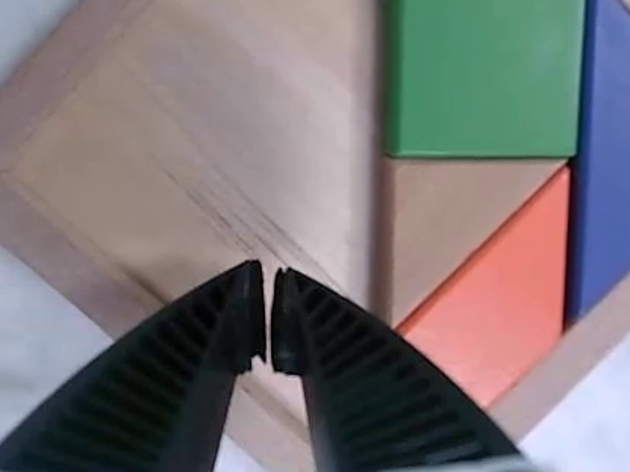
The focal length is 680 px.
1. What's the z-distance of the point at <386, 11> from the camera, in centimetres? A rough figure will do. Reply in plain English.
Measured from the camera, the point at <386, 11> is 13 cm away.
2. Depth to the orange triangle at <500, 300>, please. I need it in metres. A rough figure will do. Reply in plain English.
Relative to the camera, the orange triangle at <500, 300> sits at a depth of 0.13 m.
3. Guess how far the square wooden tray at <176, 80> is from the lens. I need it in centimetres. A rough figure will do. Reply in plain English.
The range from the camera to the square wooden tray at <176, 80> is 13 cm.
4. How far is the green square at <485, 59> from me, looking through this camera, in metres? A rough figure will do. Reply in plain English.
The range from the camera to the green square at <485, 59> is 0.12 m.
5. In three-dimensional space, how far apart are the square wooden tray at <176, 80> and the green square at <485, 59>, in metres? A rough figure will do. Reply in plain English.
In the real scene, the square wooden tray at <176, 80> and the green square at <485, 59> are separated by 0.06 m, point to point.
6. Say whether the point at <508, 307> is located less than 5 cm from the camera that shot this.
no
